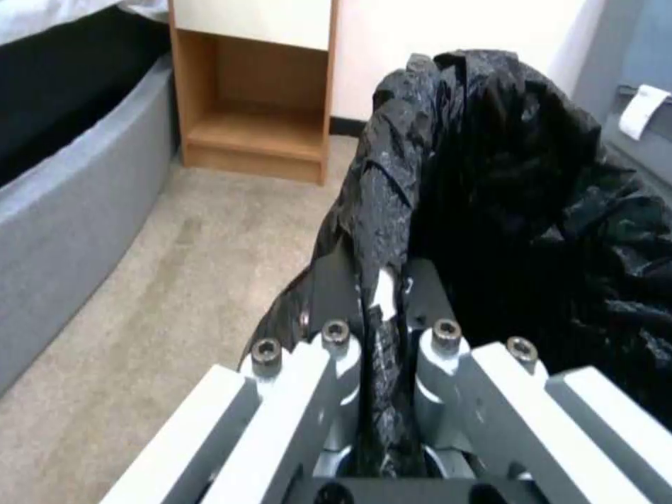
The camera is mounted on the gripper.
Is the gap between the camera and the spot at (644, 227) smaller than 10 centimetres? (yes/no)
No
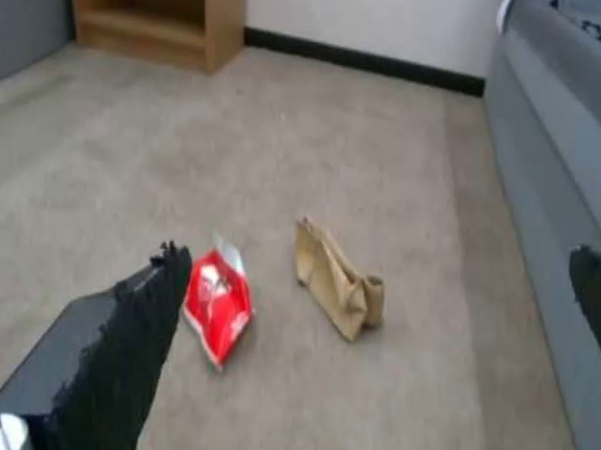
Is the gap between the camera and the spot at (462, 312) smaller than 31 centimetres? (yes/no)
No
